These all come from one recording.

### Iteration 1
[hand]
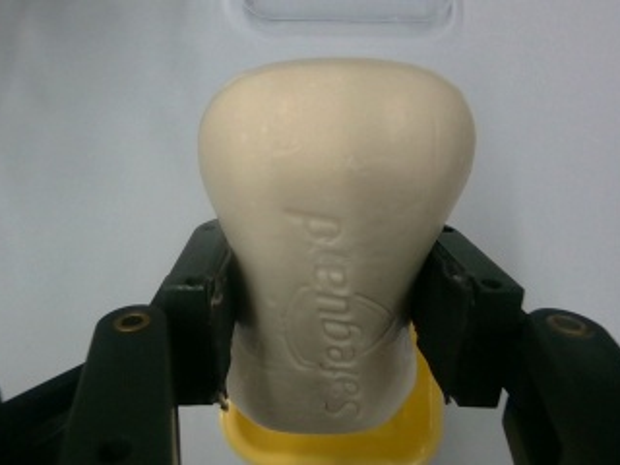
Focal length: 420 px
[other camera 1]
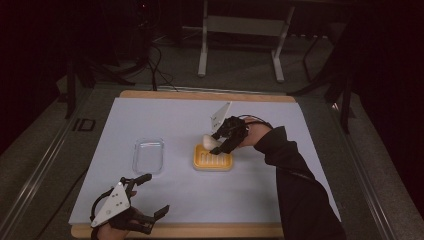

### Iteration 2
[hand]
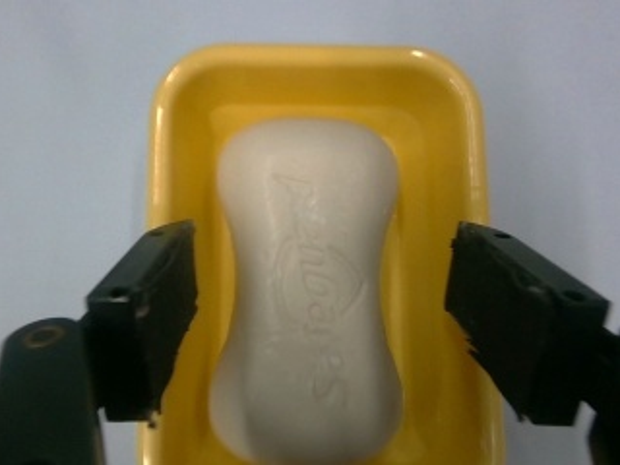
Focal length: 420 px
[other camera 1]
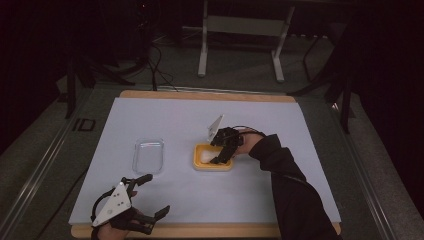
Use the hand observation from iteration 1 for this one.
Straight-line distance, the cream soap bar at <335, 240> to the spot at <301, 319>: 0.016 meters.
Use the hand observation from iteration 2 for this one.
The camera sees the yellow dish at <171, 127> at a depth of 0.114 meters.
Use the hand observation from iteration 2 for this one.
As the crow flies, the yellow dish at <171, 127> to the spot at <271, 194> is 0.036 meters.
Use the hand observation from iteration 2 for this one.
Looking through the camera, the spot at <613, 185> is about 0.162 meters away.
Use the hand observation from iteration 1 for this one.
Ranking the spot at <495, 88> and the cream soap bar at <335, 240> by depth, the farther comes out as the spot at <495, 88>.
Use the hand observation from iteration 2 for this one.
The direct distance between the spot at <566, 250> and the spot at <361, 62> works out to 0.102 meters.
